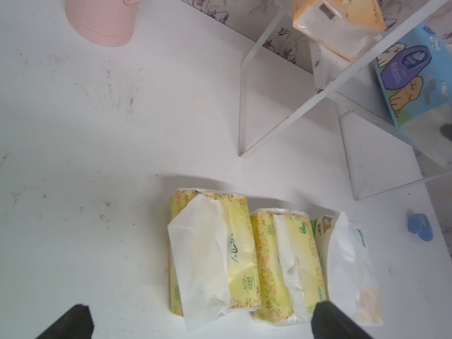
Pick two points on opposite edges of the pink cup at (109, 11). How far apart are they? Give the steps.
Actual size ≈ 9.2 cm
Edges: (66, 11), (136, 11)
Size in the image = 136 − 66 = 70 px
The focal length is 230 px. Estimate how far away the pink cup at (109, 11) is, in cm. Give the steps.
Distance from the camera = focal length × actual size ÷ size in the image = 230 × 9.2 ÷ 70 = 30.2 cm
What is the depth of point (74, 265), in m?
0.234
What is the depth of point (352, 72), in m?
0.227
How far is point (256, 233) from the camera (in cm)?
29.9
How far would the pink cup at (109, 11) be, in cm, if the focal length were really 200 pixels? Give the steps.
Distance from the camera = focal length × actual size ÷ size in the image = 200 × 9.2 ÷ 70 = 26.3 cm
